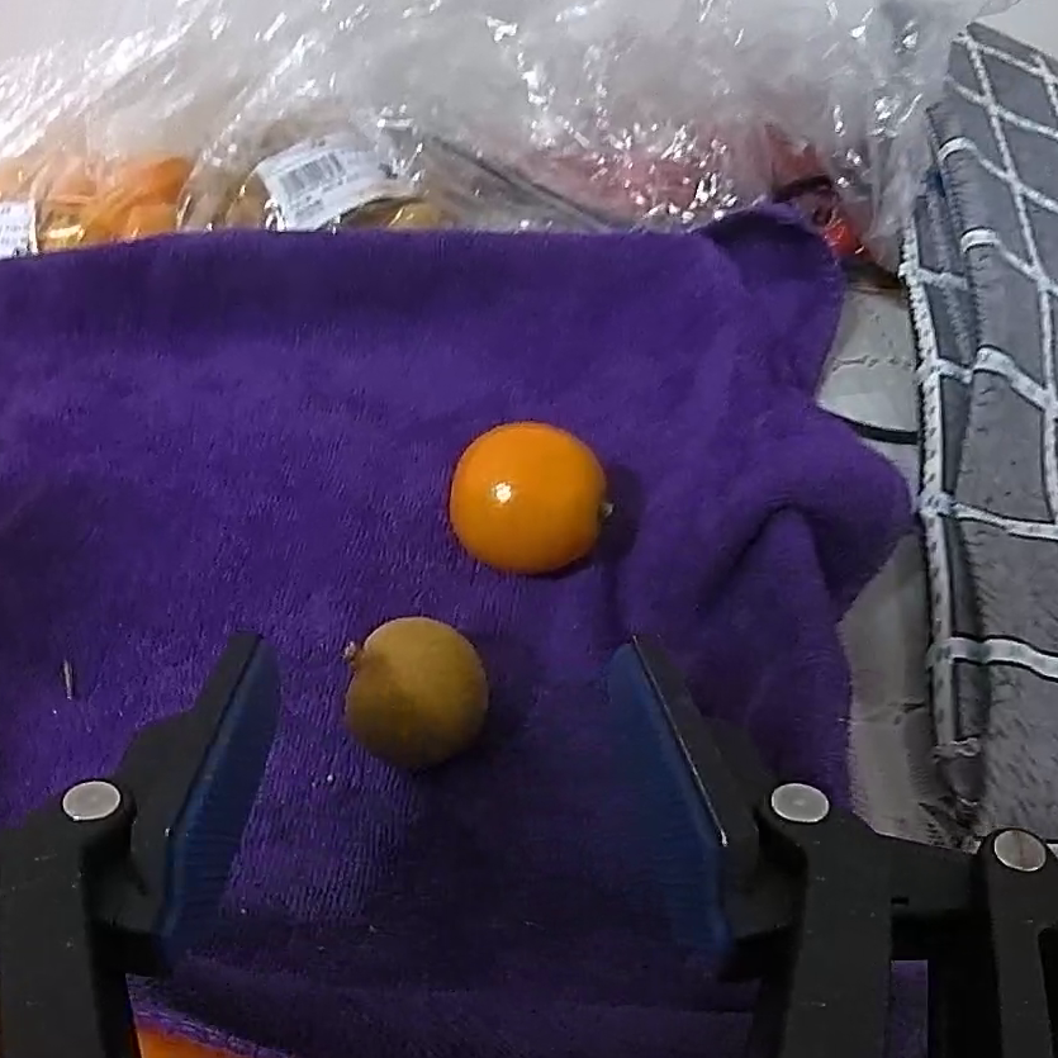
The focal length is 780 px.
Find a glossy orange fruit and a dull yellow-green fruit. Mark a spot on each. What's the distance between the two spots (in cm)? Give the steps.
Glossy orange fruit: at (529, 497), depth ≈ 16.1 cm
Dull yellow-green fruit: at (418, 693), depth ≈ 13.4 cm
Gap across the image ≈ 4.0 cm
Depth gap = 16.1 - 13.4 = 2.7 cm
Straight-line distance = sqrt(gap across the image^2 + depth gap^2) = sqrt(4.0^2 + 2.7^2) = 4.8 cm
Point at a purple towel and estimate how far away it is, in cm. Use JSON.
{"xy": [203, 376], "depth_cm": 24.0}
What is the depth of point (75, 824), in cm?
6.9
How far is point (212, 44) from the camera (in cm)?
30.2
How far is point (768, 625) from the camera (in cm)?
13.3
